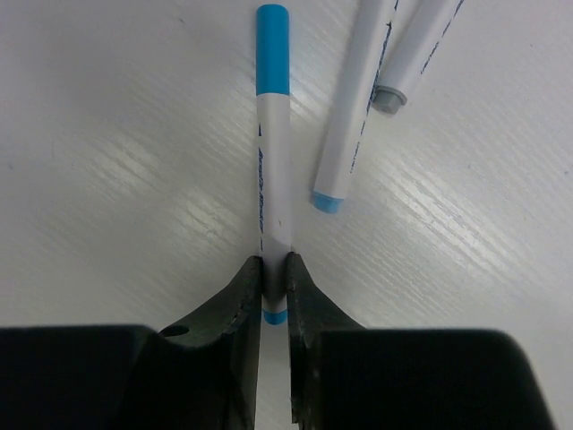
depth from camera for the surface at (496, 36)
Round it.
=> ~0.14m
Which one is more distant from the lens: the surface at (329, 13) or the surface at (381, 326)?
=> The surface at (381, 326)
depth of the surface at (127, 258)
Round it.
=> ~0.15m
